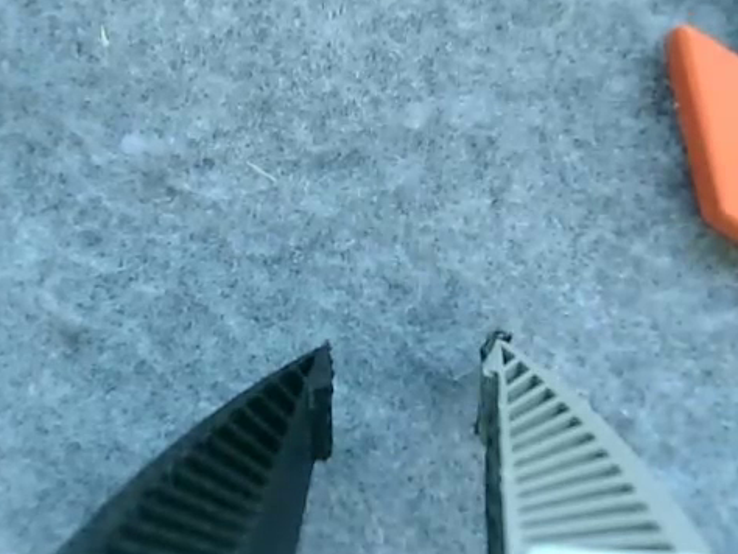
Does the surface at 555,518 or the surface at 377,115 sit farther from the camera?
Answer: the surface at 377,115
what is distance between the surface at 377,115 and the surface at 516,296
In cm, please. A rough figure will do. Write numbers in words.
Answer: four centimetres
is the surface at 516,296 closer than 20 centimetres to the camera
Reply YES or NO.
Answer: YES
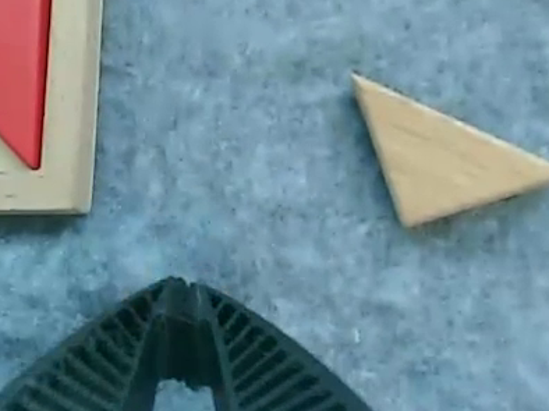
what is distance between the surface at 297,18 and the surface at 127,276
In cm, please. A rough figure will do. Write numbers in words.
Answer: seven centimetres
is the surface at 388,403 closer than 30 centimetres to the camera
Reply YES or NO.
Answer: YES
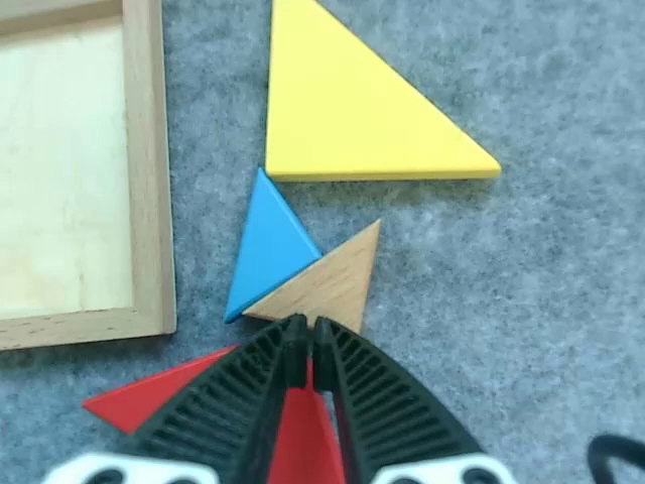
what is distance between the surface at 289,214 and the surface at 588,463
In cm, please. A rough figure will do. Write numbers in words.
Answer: ten centimetres
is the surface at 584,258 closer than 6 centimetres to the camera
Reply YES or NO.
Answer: NO
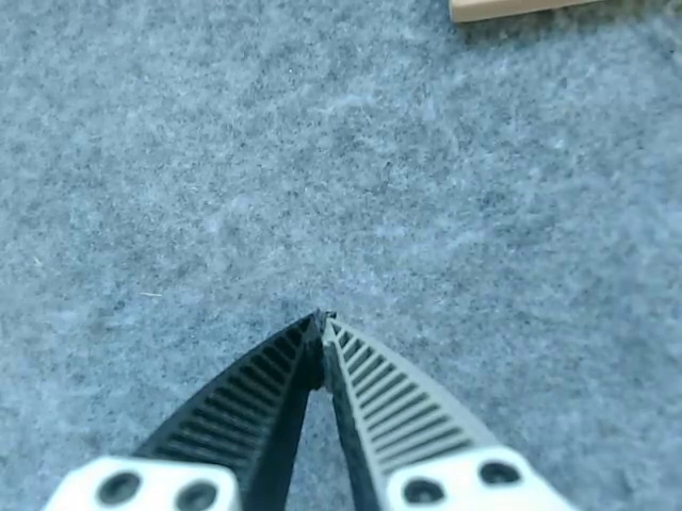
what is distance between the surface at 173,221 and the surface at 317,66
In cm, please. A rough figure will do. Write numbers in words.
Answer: six centimetres
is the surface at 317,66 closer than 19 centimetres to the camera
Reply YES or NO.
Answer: YES
